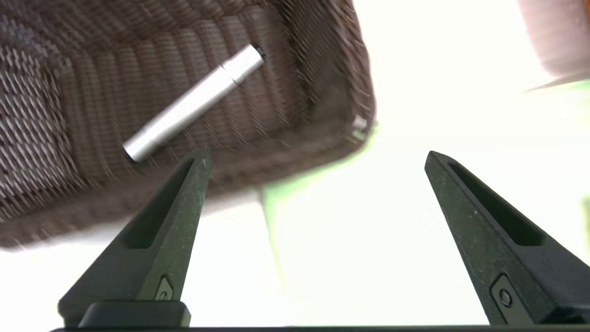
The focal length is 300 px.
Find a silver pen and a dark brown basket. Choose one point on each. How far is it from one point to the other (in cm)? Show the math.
Silver pen: at (193, 101), depth ≈ 27.4 cm
Dark brown basket: at (69, 92), depth ≈ 28.9 cm
Gap in the image plane ≈ 12.8 cm
Depth gap = 28.9 - 27.4 = 1.5 cm
Total distance = √(gap in the image plane² + depth gap²) = √(12.8² + 1.5²) = 12.9 cm
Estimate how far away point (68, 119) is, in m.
0.286
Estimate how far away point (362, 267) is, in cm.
26.4
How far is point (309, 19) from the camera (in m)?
0.224
